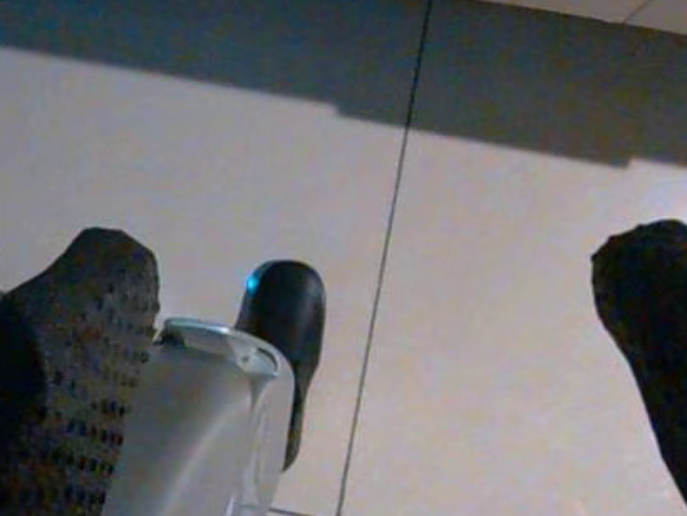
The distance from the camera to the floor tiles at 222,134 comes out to 61 cm.
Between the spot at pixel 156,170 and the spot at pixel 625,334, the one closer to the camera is the spot at pixel 625,334.
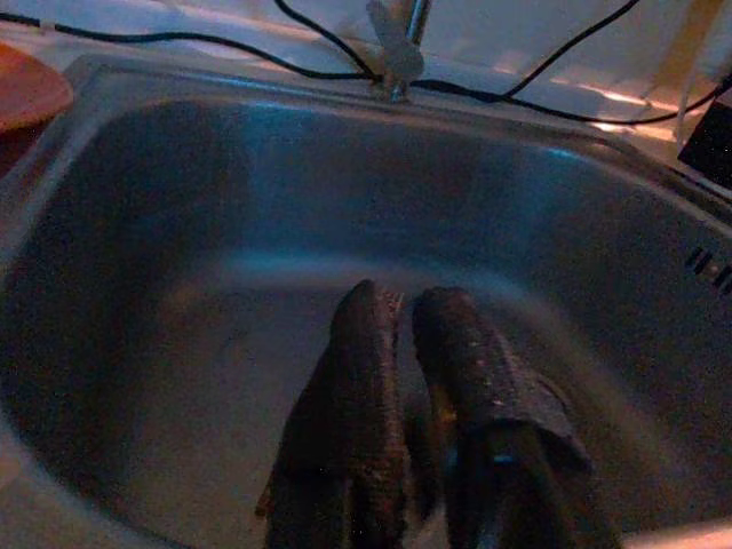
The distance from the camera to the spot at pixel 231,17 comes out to 41 cm.
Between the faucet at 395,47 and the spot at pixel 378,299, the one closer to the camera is the spot at pixel 378,299.
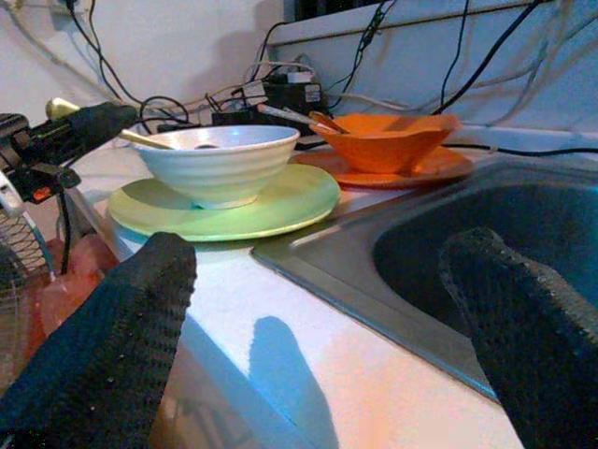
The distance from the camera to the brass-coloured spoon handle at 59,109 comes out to 28 cm.
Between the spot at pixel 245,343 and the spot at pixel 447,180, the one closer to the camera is the spot at pixel 245,343.
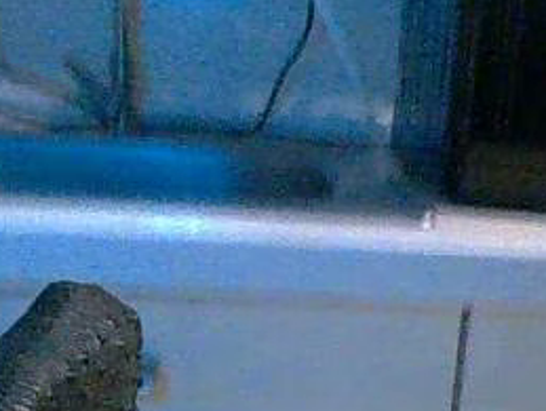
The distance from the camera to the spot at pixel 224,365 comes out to 49 cm.
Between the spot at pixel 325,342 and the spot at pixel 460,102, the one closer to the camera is the spot at pixel 325,342.
